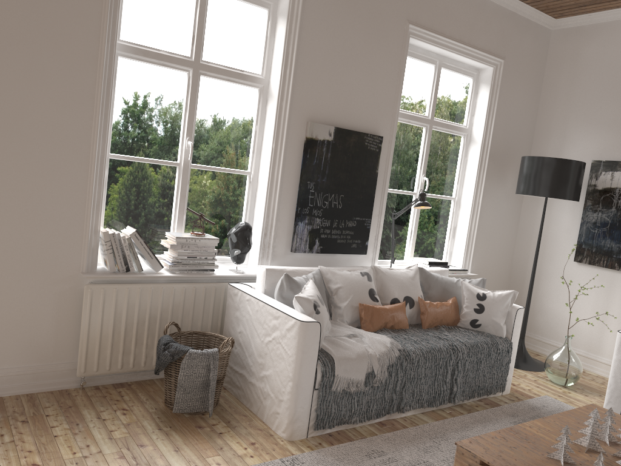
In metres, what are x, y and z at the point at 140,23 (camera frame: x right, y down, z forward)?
(-1.00, -1.23, 3.17)

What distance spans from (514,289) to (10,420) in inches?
174

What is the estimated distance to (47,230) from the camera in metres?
2.86

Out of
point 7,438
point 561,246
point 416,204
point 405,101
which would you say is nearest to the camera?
point 7,438

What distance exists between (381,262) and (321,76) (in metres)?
1.67

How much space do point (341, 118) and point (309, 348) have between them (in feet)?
5.95

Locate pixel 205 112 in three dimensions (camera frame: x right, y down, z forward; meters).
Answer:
(-0.68, -0.78, 3.48)

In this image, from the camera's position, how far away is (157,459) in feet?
8.02

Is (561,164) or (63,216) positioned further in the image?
(561,164)

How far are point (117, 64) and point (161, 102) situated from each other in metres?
0.33

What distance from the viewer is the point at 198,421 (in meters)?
2.85

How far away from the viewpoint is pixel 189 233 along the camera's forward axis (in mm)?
3459

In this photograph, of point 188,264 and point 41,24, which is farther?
point 188,264

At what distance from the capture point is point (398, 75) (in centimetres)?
410

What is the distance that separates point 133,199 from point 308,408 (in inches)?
64.3

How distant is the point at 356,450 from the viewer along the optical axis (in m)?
2.75

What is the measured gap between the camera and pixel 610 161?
4579 mm

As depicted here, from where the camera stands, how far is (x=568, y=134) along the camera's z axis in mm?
4931

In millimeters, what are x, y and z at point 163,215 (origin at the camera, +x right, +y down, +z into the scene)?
(-938, -110, 3431)

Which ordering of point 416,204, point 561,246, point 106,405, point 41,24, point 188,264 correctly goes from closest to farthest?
point 41,24 → point 106,405 → point 188,264 → point 416,204 → point 561,246

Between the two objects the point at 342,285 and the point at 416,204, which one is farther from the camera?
the point at 416,204

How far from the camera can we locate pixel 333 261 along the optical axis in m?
4.03

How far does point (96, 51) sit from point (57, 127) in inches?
17.9
